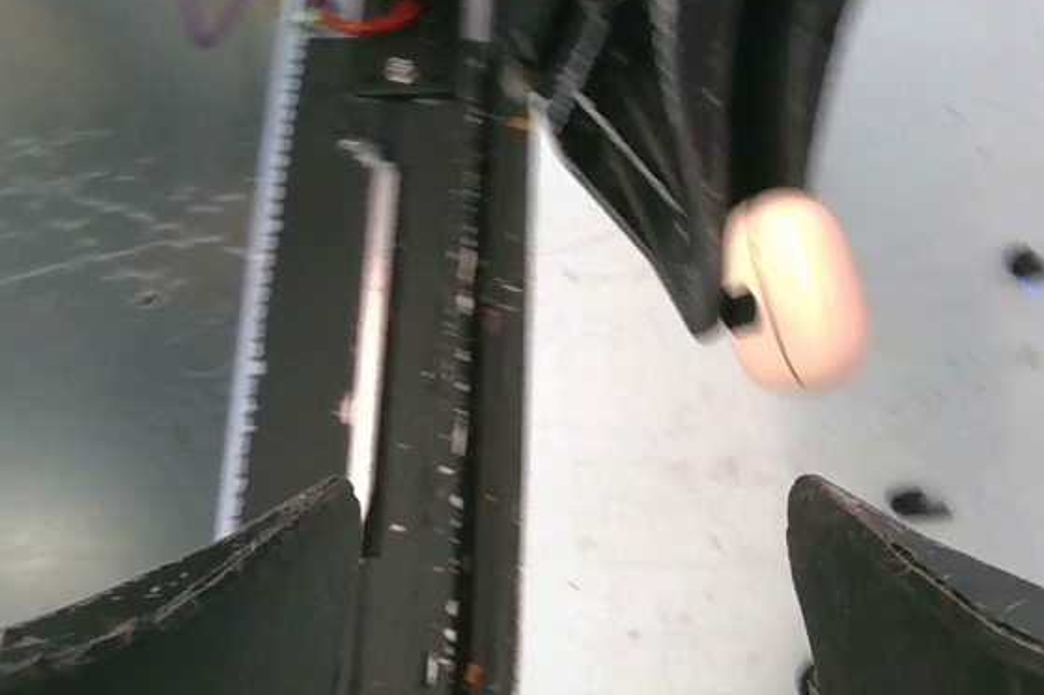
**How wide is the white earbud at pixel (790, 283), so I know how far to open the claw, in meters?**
I'd put it at 0.037 m.

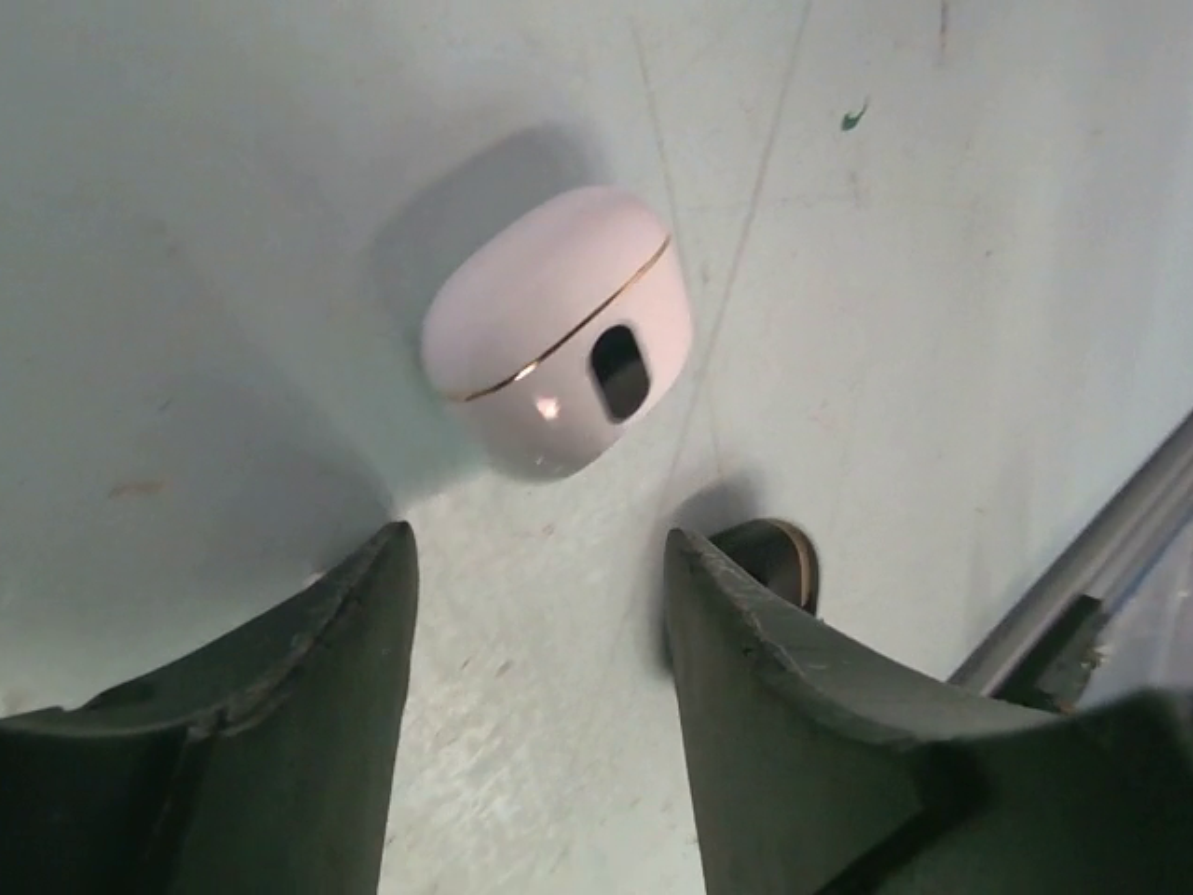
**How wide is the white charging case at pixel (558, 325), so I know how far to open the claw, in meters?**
I'd put it at 0.049 m.

